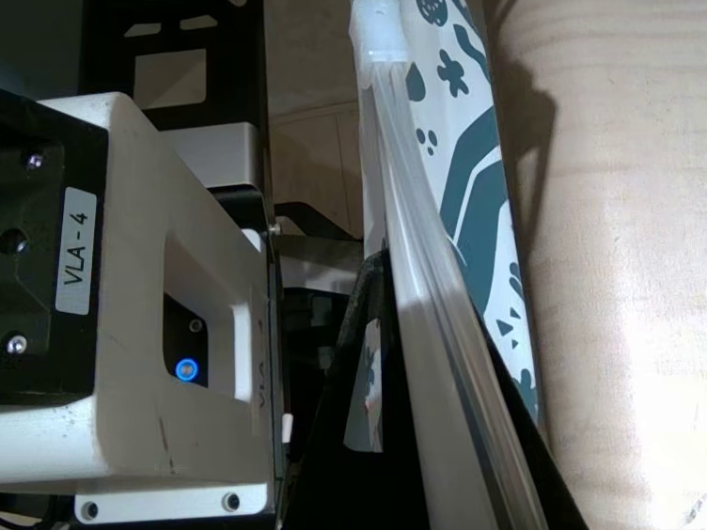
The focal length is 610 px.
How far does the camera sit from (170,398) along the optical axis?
0.243 meters

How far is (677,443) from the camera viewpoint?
0.236 m

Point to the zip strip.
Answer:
[446, 344]

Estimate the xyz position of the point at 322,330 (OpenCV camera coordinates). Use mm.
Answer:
(-44, 89, 832)

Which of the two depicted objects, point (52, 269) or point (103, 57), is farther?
point (103, 57)

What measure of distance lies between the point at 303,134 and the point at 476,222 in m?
1.074

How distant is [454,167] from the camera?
14.5cm

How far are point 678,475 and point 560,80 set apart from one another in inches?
7.22

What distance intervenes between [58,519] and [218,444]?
19.1 centimetres

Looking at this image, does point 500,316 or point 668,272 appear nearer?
point 500,316

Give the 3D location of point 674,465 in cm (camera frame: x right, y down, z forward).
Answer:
(12.6, 7.9, 23.4)

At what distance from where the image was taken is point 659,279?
0.256m

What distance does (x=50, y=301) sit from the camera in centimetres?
17.9

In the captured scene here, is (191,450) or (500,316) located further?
(191,450)

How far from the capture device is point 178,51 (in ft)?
1.659

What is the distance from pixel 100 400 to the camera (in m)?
0.184

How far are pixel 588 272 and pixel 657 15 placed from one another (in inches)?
5.21

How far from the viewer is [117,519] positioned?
39.2 centimetres
